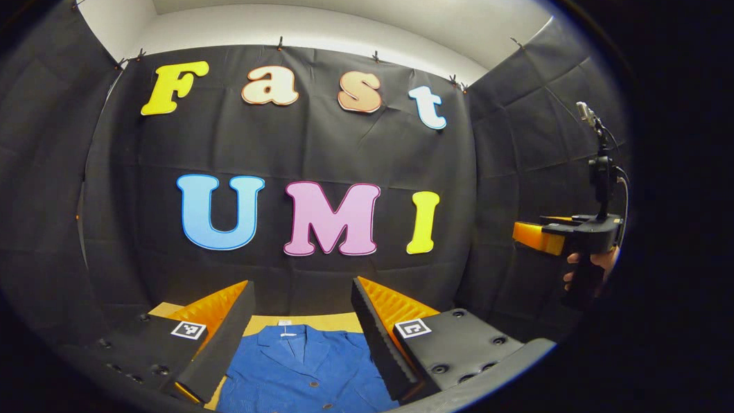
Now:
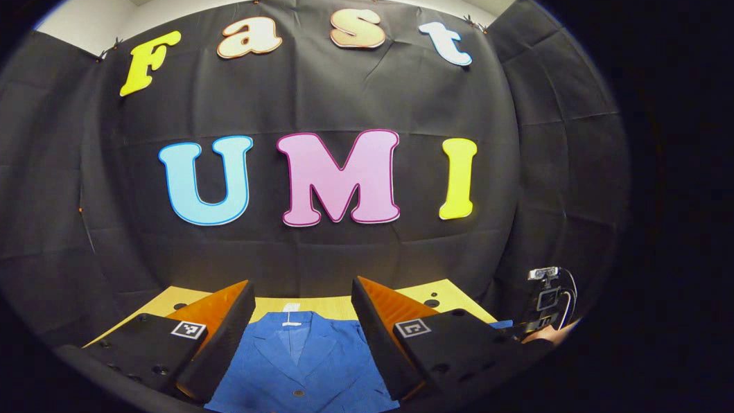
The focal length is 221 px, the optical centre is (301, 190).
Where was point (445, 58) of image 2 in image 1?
[424, 123]
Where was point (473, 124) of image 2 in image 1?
[439, 179]
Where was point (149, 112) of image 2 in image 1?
[171, 139]
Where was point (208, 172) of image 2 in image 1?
[222, 204]
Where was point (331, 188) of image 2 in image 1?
[325, 226]
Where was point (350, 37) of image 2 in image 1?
[353, 100]
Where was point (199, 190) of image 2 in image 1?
[212, 218]
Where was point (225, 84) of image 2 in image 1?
[246, 127]
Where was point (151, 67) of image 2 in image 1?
[177, 93]
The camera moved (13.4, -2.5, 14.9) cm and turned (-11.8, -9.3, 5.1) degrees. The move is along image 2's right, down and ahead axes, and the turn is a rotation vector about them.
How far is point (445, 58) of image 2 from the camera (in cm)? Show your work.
Same point in image 1: (424, 123)
Lens distortion: too large to triangulate
Depth by eye ~ 48.2 cm
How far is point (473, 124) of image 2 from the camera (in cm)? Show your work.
Same point in image 1: (439, 179)
Lens distortion: too large to triangulate
Depth by eye ~ 52.4 cm
